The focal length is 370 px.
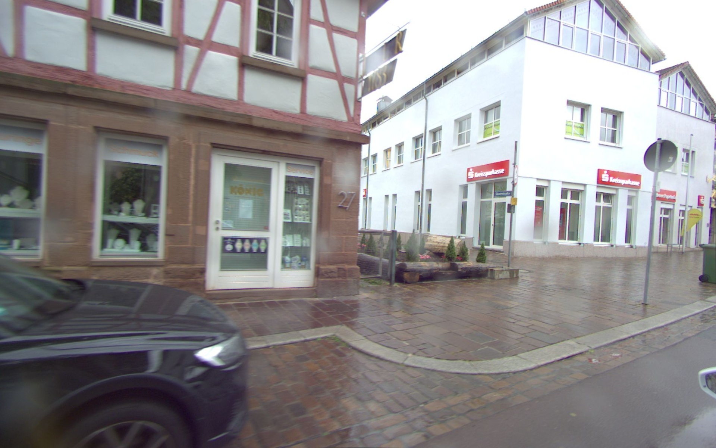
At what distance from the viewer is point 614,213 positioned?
17.6m

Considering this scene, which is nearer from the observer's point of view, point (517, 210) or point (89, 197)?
point (89, 197)

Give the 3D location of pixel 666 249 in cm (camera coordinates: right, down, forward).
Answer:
(1819, 129, 2180)

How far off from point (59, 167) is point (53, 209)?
20.8 inches

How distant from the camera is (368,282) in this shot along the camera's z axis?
7986mm

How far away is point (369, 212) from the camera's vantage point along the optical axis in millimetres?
31205

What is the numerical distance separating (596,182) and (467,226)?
6093 millimetres

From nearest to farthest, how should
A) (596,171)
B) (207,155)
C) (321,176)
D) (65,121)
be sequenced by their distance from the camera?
(65,121), (207,155), (321,176), (596,171)

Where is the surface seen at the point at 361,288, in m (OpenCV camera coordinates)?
(0.02, 1.17, 7.29)

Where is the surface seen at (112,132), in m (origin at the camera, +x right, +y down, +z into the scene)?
(-3.52, -1.29, 5.21)

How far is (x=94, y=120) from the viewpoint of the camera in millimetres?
4959

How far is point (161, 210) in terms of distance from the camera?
5.35 metres

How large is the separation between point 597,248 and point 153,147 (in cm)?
1859

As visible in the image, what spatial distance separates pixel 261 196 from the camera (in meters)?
6.43

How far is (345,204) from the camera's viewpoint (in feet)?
22.0

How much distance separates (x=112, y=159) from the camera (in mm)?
5417

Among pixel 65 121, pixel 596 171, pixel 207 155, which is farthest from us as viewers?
pixel 596 171

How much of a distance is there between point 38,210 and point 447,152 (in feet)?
59.6

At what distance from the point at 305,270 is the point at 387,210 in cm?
2116

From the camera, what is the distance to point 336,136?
6494 mm

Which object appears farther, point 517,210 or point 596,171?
point 596,171

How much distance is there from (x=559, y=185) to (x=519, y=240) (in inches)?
134

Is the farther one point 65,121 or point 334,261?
point 334,261
